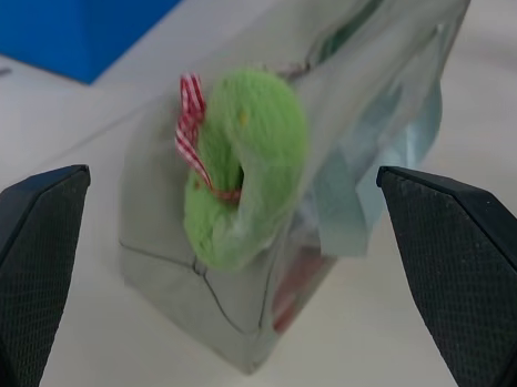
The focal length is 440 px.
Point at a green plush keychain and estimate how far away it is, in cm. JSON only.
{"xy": [243, 142], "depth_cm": 12.9}
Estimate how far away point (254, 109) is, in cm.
12.7
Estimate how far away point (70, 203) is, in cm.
8.8
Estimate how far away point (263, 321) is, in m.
0.196
